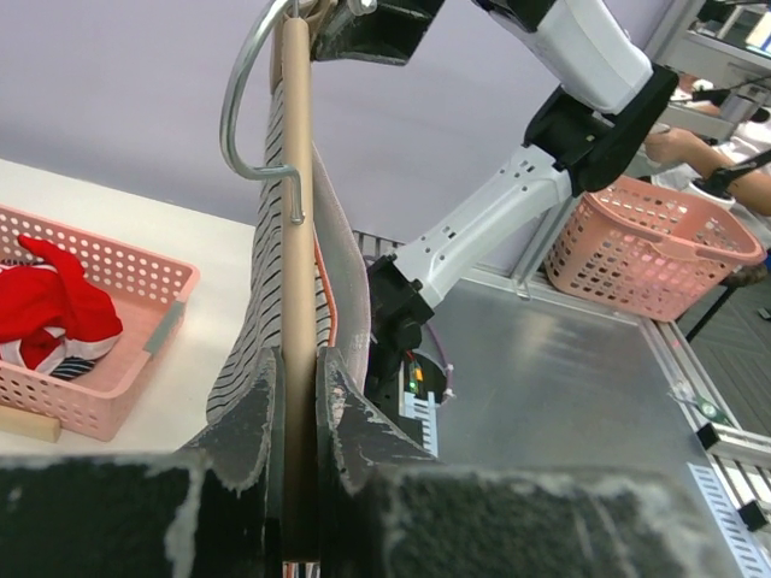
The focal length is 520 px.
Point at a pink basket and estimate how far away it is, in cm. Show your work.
Position in the image: (649, 246)
Opposite edges: (566, 225), (728, 273)
Apparent span = sqrt((728 - 566)**2 + (273 - 225)**2) = 169 px
True span ~ 25.1 cm
Depth = focal length * true span / apparent span = 520 * 25.1 / 169 = 77.2 cm
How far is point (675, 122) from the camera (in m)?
0.833
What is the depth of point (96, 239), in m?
0.607
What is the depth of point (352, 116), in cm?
78.0
